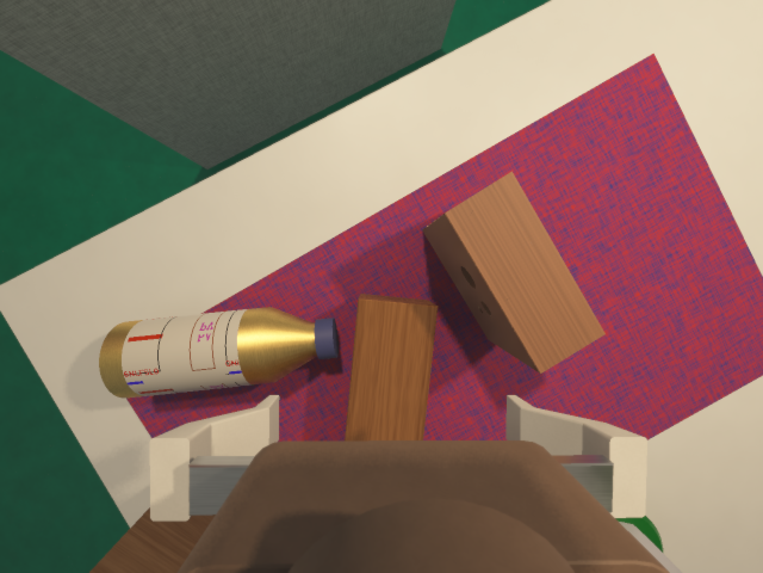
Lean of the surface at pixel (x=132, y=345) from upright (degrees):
60
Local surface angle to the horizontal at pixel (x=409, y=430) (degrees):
0
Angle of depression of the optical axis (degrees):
86
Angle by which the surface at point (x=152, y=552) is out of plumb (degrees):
0
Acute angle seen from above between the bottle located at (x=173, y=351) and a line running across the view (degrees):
6
